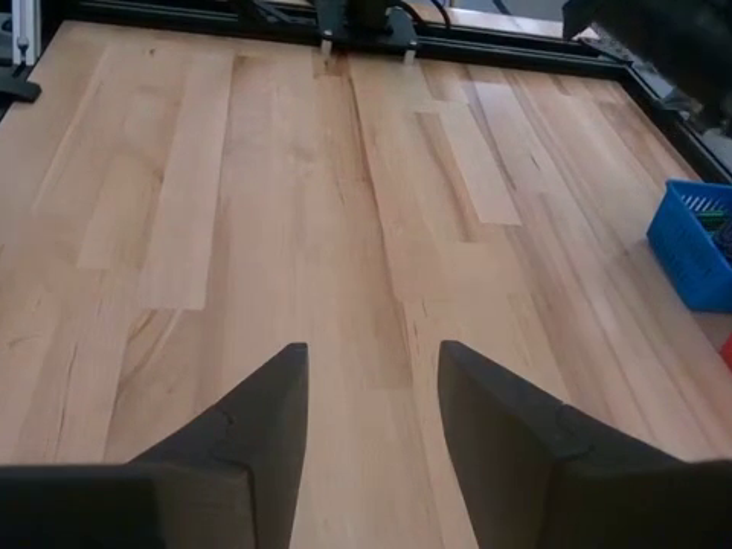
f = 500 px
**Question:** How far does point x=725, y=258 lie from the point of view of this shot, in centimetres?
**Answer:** 43 centimetres

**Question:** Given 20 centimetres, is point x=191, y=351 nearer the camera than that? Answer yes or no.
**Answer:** no

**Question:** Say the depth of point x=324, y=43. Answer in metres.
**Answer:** 0.59 metres

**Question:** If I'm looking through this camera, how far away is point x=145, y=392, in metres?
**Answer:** 0.29 metres

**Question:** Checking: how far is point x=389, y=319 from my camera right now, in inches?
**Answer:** 14 inches

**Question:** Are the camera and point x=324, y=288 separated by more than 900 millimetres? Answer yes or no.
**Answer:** no

